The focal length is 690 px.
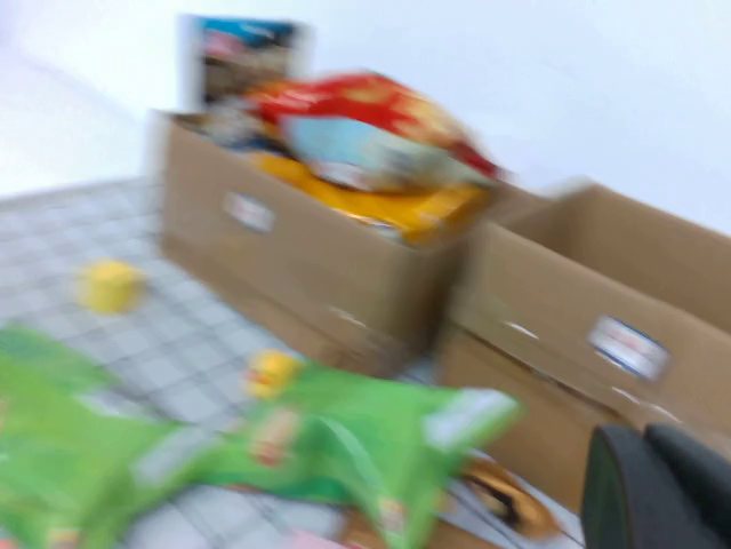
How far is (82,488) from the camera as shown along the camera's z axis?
1.286 feet

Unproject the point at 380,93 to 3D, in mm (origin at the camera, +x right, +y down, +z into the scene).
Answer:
(15, -166, 587)

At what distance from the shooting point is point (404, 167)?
56.0cm

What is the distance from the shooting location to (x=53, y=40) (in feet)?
3.598

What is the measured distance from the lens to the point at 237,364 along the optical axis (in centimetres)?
57.7

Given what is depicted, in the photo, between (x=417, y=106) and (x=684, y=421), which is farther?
(x=417, y=106)

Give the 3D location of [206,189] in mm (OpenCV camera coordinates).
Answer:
(-130, -84, 578)

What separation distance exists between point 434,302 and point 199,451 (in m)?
0.221

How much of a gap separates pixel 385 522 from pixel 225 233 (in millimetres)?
290

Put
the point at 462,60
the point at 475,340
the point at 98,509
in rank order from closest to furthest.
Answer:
the point at 98,509 < the point at 475,340 < the point at 462,60

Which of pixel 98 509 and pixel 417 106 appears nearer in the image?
pixel 98 509

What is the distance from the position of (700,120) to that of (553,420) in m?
0.275

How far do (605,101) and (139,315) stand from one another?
44.2 cm

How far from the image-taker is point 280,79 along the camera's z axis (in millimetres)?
721

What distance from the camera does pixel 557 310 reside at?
0.438 m

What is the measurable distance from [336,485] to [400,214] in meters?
0.240

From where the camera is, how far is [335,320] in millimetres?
529

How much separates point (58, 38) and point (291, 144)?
26.98 inches

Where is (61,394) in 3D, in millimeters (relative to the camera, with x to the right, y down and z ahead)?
(-194, 67, 449)

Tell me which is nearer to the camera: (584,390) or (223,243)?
(584,390)

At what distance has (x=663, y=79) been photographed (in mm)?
567

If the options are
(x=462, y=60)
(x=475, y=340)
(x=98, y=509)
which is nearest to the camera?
(x=98, y=509)

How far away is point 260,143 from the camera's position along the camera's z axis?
628 millimetres
